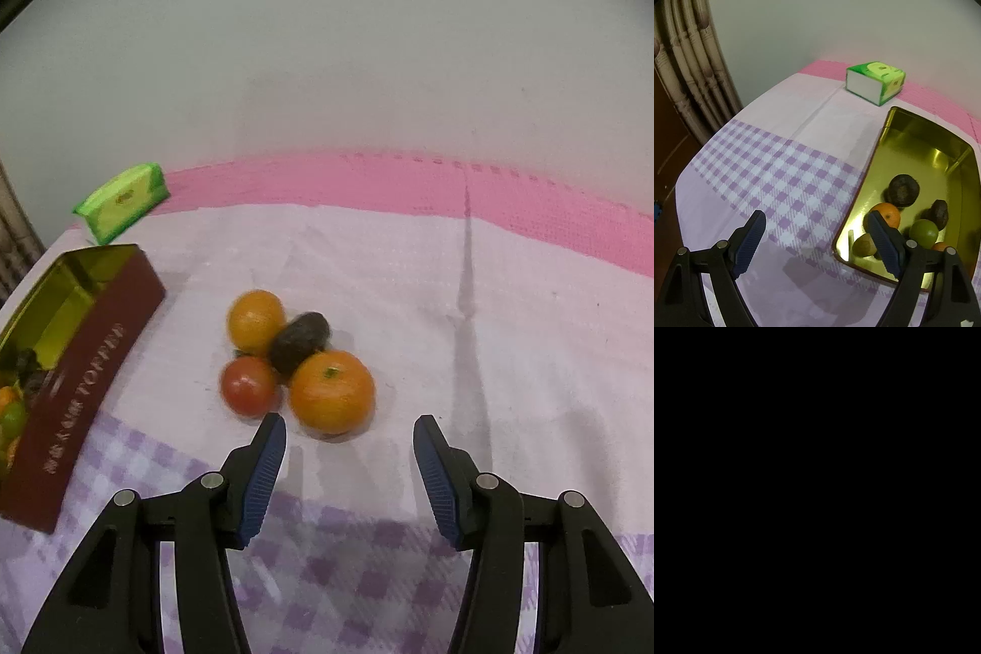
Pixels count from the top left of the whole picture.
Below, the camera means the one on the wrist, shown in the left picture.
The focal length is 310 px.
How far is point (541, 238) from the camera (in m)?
0.238
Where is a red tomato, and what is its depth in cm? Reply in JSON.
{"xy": [249, 385], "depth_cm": 14.4}
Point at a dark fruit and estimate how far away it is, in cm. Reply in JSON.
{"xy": [299, 340], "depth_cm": 15.3}
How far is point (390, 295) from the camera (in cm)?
20.4
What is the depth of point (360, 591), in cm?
10.3
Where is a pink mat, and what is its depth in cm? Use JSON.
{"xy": [498, 201], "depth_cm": 27.4}
